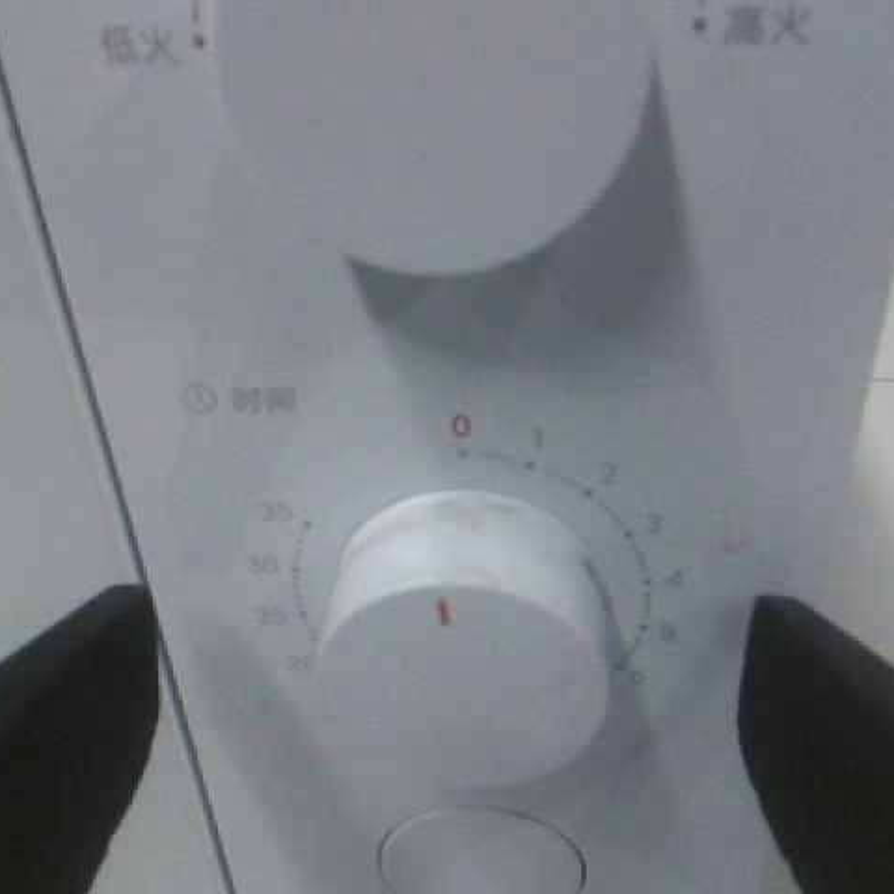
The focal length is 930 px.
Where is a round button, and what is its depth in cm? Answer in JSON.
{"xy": [449, 848], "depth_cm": 15.8}
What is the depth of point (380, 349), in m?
0.105
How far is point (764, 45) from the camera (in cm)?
8.7
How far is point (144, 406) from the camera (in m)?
0.112
